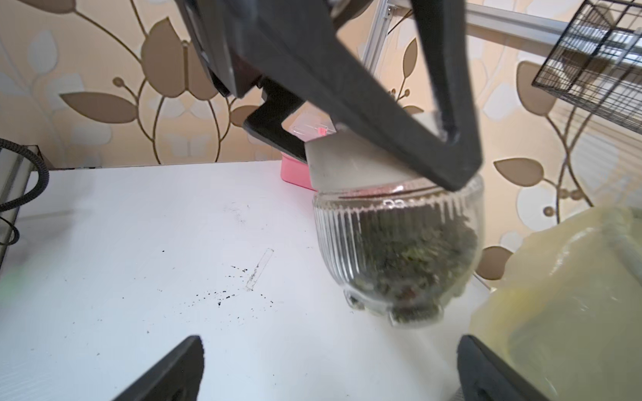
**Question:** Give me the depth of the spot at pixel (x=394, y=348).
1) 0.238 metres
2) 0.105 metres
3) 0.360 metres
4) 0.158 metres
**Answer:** 3

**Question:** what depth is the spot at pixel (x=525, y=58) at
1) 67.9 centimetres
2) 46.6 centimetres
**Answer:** 2

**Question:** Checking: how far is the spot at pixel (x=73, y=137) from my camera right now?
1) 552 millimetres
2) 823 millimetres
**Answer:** 1

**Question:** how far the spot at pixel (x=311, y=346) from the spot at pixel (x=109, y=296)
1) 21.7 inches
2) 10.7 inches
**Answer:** 2

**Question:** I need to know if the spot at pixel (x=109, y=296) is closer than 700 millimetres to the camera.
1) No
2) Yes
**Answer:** 2

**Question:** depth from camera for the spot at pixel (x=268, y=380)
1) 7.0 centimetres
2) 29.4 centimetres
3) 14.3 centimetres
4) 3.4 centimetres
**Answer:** 2

